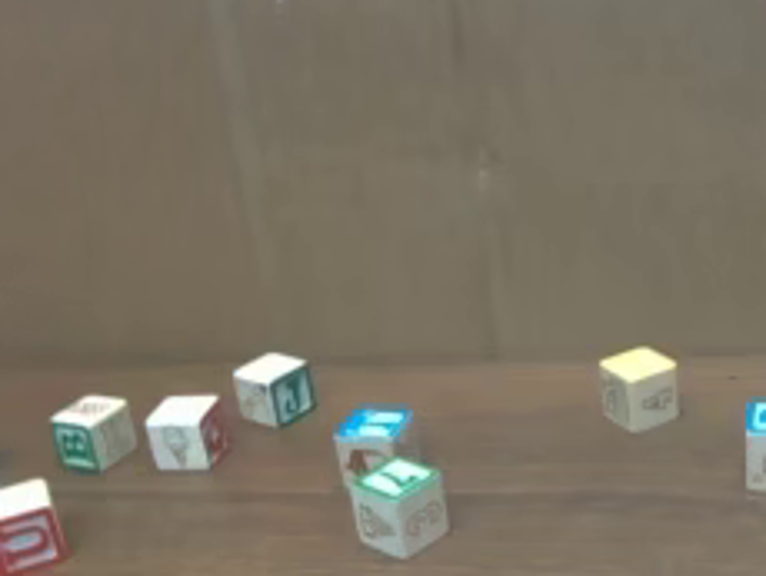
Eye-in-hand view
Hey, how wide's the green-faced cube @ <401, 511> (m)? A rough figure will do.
0.04
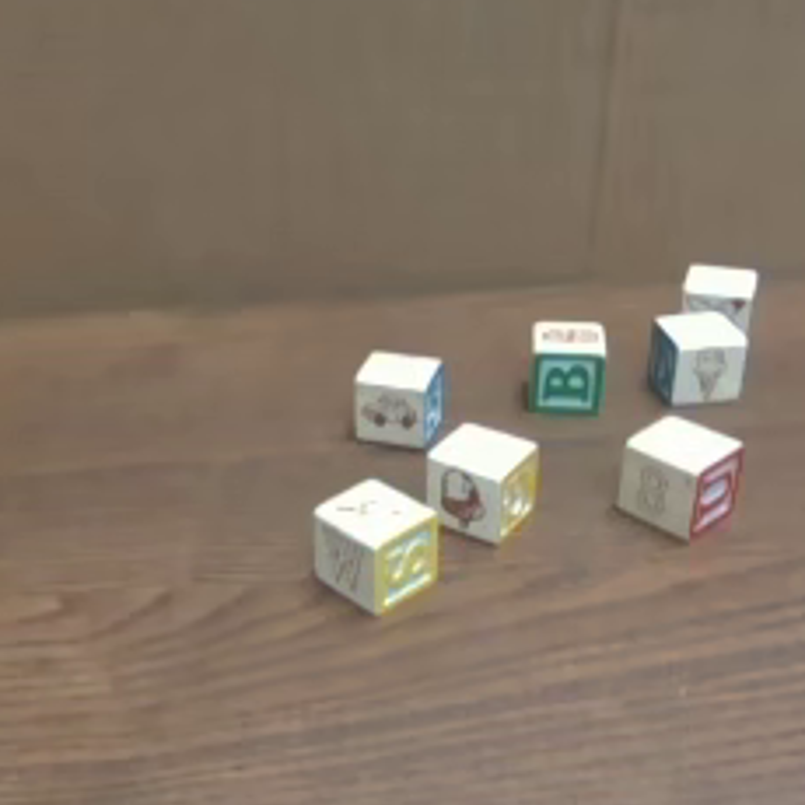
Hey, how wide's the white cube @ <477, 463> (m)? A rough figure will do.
0.04
